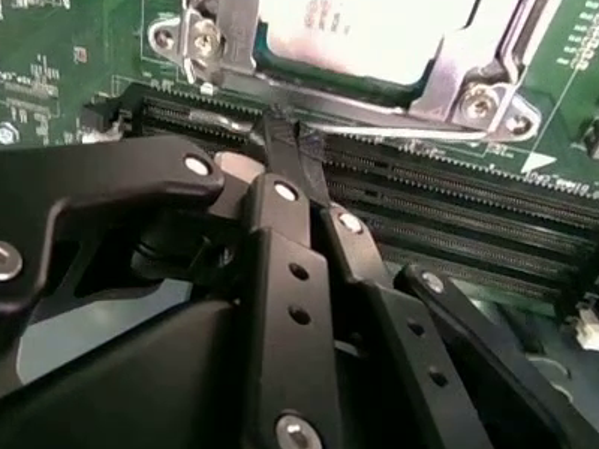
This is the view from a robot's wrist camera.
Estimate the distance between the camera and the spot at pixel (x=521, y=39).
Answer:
About 13.5 centimetres.
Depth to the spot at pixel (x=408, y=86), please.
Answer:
About 14.7 centimetres.
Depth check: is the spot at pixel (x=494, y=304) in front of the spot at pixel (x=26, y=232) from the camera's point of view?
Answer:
No.
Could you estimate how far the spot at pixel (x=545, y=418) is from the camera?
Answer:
About 9.7 centimetres.
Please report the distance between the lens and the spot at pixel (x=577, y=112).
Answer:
About 15.0 centimetres.
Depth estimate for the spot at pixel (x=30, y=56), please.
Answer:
About 16.4 centimetres.
